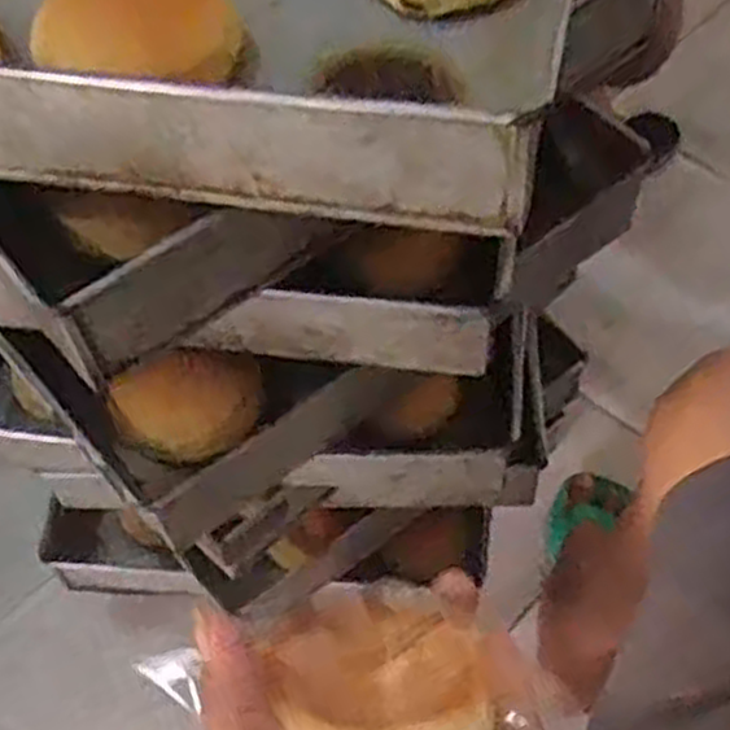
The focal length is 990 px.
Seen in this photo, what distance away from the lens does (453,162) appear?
418 millimetres

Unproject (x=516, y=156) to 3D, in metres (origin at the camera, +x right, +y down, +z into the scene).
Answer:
(0.062, -0.082, 0.409)

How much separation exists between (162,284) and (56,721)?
631 millimetres

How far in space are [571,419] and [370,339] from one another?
22.87 inches

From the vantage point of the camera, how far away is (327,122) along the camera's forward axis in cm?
41.6

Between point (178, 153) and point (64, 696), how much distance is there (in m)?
0.697

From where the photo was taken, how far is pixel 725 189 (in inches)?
50.16

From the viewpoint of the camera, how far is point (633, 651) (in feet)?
1.648

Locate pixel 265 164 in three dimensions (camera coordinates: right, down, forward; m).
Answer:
(-0.041, -0.083, 0.441)

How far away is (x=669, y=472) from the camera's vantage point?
21.42 inches

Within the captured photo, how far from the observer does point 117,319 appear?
1.560 ft

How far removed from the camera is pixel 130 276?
18.59 inches

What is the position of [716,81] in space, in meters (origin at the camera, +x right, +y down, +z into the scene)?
(0.443, -0.349, 1.280)

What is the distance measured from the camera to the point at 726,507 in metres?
0.467

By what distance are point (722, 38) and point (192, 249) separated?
101.3cm

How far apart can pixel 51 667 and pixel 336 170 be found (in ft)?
2.412

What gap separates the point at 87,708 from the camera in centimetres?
94.6

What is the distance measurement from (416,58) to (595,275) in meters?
0.645
